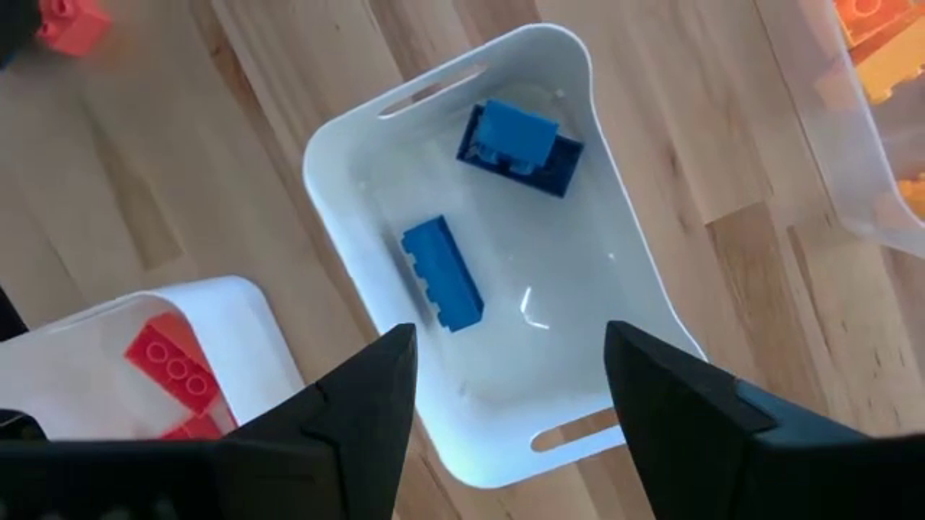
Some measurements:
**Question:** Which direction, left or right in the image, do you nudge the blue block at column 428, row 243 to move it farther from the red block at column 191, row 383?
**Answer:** Right.

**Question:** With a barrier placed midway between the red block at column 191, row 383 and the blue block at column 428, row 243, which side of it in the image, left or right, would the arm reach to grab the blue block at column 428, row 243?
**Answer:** Right.

